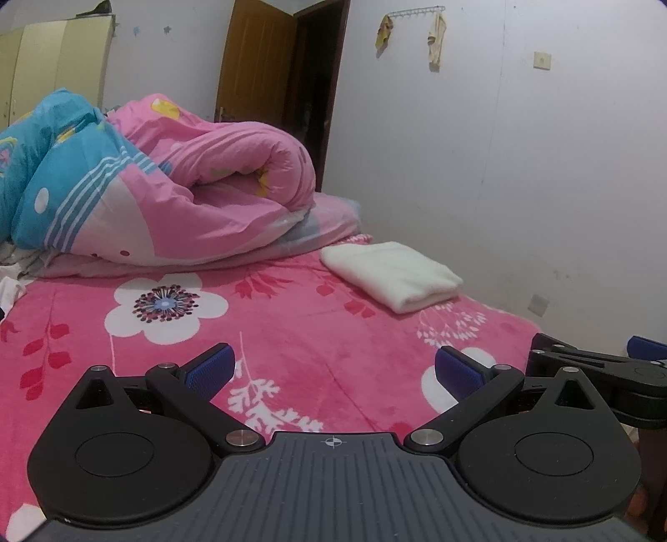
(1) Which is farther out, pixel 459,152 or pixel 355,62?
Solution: pixel 355,62
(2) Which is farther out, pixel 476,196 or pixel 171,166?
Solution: pixel 476,196
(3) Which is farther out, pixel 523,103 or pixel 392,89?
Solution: pixel 392,89
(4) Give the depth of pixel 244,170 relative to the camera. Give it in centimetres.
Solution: 70
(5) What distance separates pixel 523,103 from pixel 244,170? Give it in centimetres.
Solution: 124
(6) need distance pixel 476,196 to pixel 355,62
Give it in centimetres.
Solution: 128
